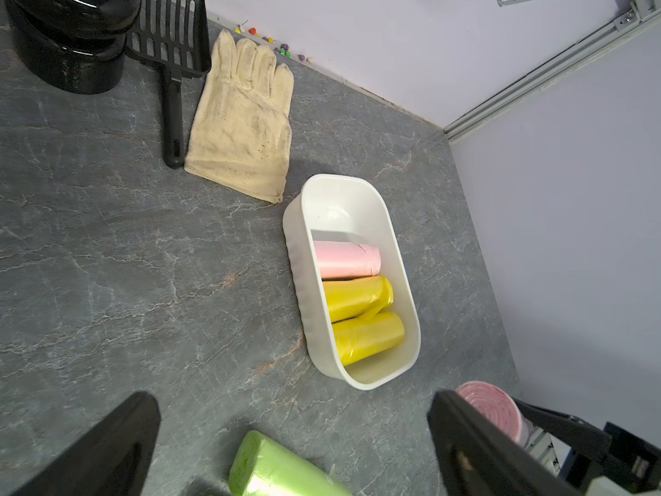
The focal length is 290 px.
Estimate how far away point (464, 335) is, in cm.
58.4
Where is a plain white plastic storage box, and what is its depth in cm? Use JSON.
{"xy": [338, 209], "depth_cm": 46.0}
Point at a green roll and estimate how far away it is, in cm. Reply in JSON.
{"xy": [272, 476], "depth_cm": 25.9}
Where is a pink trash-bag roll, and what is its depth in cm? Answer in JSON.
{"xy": [343, 259], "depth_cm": 37.7}
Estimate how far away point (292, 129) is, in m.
0.46
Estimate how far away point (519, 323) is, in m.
0.69
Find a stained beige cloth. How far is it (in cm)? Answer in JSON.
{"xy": [240, 133], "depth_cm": 39.0}
